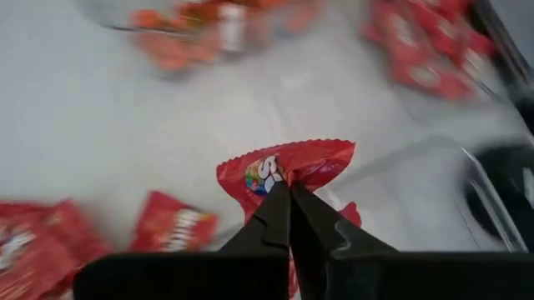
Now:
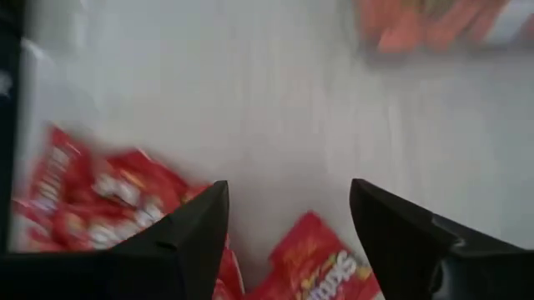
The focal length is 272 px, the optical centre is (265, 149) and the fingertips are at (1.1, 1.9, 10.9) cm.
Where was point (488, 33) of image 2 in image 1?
[221, 46]
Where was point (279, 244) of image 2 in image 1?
[137, 221]
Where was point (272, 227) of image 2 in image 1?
[131, 213]
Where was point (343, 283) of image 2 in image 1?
[191, 228]
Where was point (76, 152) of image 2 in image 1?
out of view
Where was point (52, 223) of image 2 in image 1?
out of view
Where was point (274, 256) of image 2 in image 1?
[134, 230]
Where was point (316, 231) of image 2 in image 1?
[163, 203]
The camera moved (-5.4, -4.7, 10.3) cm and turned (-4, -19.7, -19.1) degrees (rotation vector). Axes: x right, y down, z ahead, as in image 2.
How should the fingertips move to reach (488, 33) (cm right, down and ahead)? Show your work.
Same point in image 1: (221, 46)
Lens distortion: small
With the camera's turn undone = (221, 46) rotated by (4, 19.7, 19.1) degrees = (356, 28)
Disparity in x = 356 - 488 = -132 px
Pixels from centre = 356 - 265 = 91 px
Depth = (focal length × move right - pixels from centre × move ahead) / disparity = (272 × (-5.4) - 91 × 10.3) / (-132) = (-1468.8 - 937.3) / (-132) = -2406.1 / (-132) = 18.2 cm
Right of the camera ≈ 15.1 cm
Down from the camera ≈ -7.9 cm
Offset = (right, down, depth) - fingertips = (15.1, -7.9, 18.2) - (1.1, 1.9, 10.9) = (14.0, -9.8, 7.3) cm
Is that point where the fingertips would close? no
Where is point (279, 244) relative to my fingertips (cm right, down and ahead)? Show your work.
Same point in image 1: (137, 221)
Lens distortion: small
With the camera's turn undone = (137, 221) rotated by (4, 19.7, 19.1) degrees = (227, 169)
Disparity in y = 169 - 244 = -75 px
Pixels from centre = 169 - 149 = 20 px
Depth = (focal length × move down - pixels from centre × move ahead) / disparity = (272 × (-4.7) - 20 × 10.3) / (-75) = (-1278.4 - 206) / (-75) = -1484.4 / (-75) = 19.8 cm
Right of the camera = (x - centre x) × depth / focal length = (279 - 265) × 19.8 / 272 = 1.0 cm
Down from the camera = (y - centre y) × depth / focal length = (244 - 149) × 19.8 / 272 = 6.9 cm
Offset = (right, down, depth) - fingertips = (1.0, 6.9, 19.8) - (1.1, 1.9, 10.9) = (-0.1, 5.0, 8.9) cm
Is that point where the fingertips would close? no
